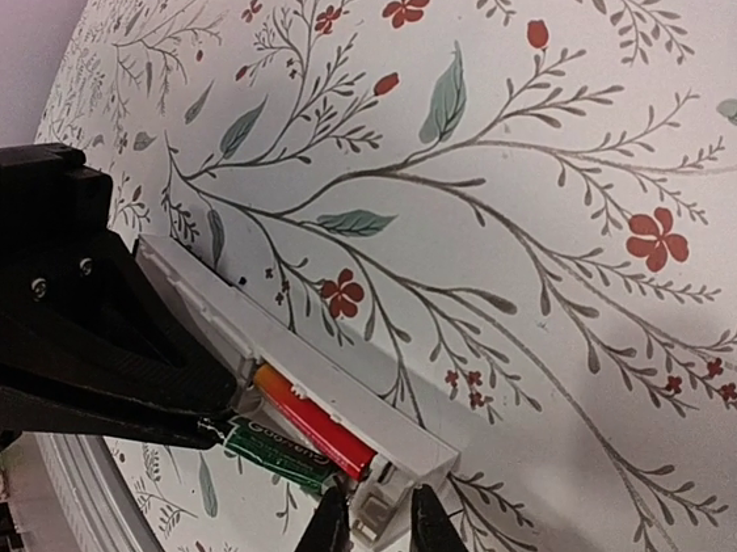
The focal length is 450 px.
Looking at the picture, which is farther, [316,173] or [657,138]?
[316,173]

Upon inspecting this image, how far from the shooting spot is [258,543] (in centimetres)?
15.0

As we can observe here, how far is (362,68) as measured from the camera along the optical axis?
0.137m

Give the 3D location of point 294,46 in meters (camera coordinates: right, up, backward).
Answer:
(-0.029, 0.090, -0.159)

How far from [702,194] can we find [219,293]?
0.145 metres

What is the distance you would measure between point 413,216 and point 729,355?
0.087 m

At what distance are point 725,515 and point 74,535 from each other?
0.448 meters

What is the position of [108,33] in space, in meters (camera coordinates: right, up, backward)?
(-0.244, 0.226, -0.327)

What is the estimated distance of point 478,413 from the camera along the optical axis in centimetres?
10.6

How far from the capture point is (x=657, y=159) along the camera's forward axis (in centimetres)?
8.4

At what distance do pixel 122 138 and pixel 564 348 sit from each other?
0.282 metres

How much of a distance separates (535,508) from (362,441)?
4.6cm

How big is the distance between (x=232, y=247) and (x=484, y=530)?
0.132 meters

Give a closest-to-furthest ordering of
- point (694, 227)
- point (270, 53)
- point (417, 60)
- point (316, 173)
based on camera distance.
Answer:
point (694, 227)
point (417, 60)
point (316, 173)
point (270, 53)

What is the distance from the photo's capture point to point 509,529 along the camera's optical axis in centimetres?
9.7

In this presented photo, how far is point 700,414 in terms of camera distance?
0.245 feet

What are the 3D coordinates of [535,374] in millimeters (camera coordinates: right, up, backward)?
(39, -23, -98)

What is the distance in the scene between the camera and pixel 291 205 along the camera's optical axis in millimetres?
150

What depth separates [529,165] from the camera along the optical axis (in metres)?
0.103

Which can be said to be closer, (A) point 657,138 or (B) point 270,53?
(A) point 657,138

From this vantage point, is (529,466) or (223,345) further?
(223,345)

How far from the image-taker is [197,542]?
176 millimetres

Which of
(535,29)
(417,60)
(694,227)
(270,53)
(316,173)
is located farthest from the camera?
(270,53)
